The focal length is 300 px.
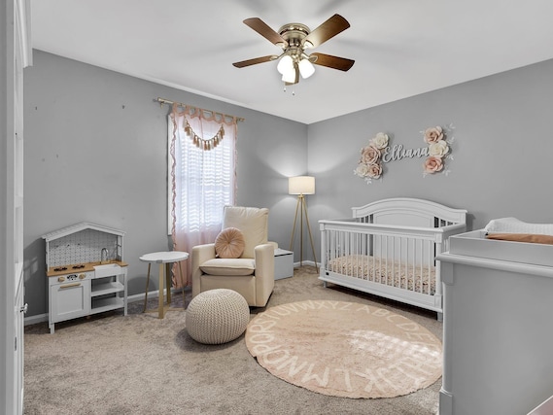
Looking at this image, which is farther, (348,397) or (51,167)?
(51,167)

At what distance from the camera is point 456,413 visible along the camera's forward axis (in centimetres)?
133

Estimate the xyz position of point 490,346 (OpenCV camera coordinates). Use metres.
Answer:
(0.89, 0.58, 1.23)

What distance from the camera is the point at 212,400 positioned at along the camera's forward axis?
1610 millimetres

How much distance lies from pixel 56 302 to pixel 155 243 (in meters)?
1.07

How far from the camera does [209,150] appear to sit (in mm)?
3693

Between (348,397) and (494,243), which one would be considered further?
(348,397)

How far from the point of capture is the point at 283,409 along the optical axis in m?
1.55

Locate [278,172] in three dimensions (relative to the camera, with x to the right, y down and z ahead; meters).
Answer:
(0.03, -0.54, 4.56)

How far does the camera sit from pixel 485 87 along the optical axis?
10.1 feet

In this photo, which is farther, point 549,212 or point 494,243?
point 549,212

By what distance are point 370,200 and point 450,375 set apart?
2.96 meters

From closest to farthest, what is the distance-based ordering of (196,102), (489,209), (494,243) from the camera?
(494,243)
(489,209)
(196,102)

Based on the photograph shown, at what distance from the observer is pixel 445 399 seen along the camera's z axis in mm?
1345

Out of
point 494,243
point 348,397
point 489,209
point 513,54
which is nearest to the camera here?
point 494,243

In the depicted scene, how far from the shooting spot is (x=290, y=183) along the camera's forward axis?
4.47m

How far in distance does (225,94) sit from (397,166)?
2.34m

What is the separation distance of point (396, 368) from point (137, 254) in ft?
8.76

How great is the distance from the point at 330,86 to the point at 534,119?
1.97m

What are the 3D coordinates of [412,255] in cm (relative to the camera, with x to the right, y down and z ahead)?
(148, 52, 322)

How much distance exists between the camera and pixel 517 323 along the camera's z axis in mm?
1163

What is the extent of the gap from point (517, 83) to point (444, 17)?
4.71 feet

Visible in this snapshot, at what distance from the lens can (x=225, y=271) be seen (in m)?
2.90
